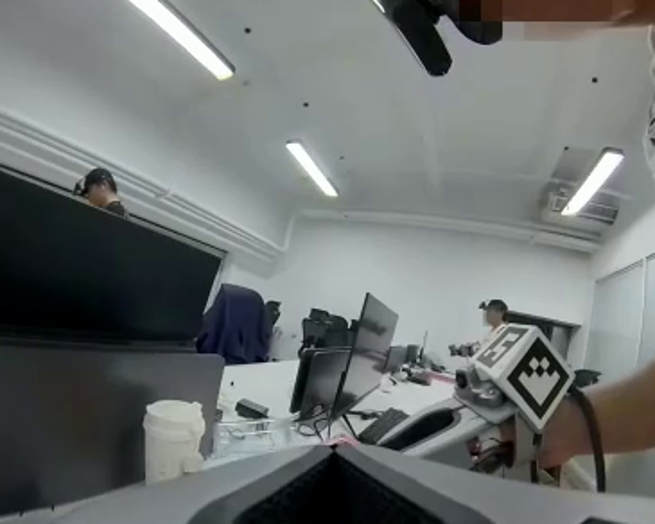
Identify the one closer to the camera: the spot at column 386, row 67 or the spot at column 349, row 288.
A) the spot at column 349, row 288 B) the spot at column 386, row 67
B) the spot at column 386, row 67
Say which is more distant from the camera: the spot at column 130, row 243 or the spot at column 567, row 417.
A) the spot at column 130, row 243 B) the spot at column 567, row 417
A) the spot at column 130, row 243
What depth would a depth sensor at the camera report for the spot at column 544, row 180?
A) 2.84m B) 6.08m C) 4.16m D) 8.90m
A) 2.84m
